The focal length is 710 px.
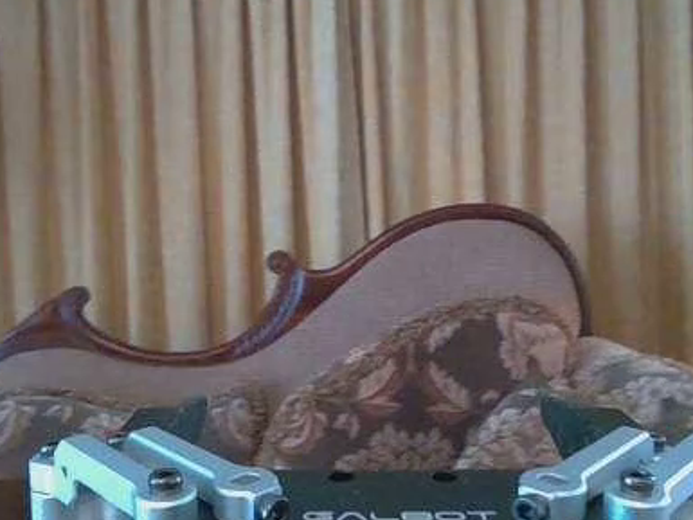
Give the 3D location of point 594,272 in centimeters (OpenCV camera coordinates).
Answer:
(84.6, 4.2, 240.4)

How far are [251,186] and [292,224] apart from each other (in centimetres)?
19.5

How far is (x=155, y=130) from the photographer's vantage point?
239.2cm

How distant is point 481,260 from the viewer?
5.992 ft

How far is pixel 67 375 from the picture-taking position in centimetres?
183.1

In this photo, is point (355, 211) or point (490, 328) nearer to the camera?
point (490, 328)

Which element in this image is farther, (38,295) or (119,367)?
(38,295)

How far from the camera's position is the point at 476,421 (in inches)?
61.42

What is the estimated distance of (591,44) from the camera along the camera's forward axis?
2391mm

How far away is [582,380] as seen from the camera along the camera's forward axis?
1.544 m

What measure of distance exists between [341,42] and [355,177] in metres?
0.453

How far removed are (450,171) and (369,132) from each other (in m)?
0.311

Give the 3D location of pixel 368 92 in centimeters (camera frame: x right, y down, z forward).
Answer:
(7.4, -57.0, 238.5)

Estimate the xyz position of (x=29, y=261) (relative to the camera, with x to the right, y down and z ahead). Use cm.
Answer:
(-110.1, 0.6, 243.6)

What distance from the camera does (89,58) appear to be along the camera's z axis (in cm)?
238.2

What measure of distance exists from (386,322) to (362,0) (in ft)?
3.886

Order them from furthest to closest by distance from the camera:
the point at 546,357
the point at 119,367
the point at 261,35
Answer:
1. the point at 261,35
2. the point at 119,367
3. the point at 546,357

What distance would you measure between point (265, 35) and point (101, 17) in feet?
1.863

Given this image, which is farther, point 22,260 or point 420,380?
point 22,260

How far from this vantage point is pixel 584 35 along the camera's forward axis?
7.827ft

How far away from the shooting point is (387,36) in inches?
93.89

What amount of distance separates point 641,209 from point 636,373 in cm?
113.8

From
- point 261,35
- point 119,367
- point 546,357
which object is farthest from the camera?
point 261,35
